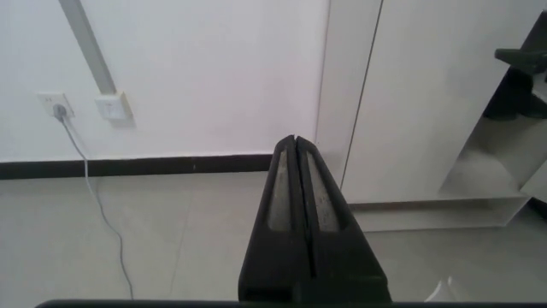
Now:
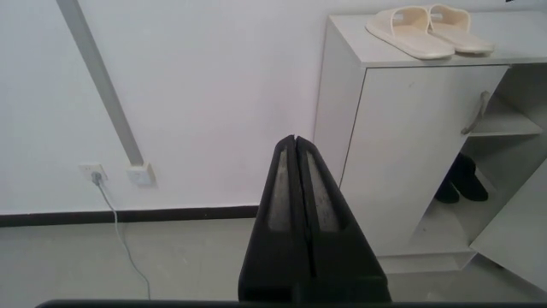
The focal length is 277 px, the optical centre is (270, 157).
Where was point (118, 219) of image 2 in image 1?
[90, 171]
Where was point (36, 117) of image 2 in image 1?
out of view
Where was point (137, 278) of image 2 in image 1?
[107, 236]
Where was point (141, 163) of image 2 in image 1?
[113, 92]
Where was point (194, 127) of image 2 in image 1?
[177, 39]
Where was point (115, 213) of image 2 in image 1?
[87, 163]
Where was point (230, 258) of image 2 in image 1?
[222, 215]
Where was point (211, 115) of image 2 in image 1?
[197, 19]
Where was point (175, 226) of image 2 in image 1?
[158, 180]
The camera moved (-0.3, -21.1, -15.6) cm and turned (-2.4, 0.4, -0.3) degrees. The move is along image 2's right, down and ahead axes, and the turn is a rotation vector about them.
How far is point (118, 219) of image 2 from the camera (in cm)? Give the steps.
Same point in image 1: (90, 171)
Lens distortion: small
Corrected for the turn = (90, 171) rotated by (2.4, -0.4, 0.3) degrees = (87, 158)
Parallax in y = 158 − 219 = -61 px
Pixels from centre = 158 − 157 = 1 px
Depth = (focal length × move down − pixels from centre × move ahead) ÷ parallax = (277 × (-21.1) − 1 × (-15.6)) ÷ (-61) = (-5844.7 − (-15.6)) ÷ (-61) = -5829.1 ÷ (-61) = 95.6 cm
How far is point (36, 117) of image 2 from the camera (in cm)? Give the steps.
Same point in image 1: out of view, so can't triangulate
Depth by eye ≈ 70.2 cm
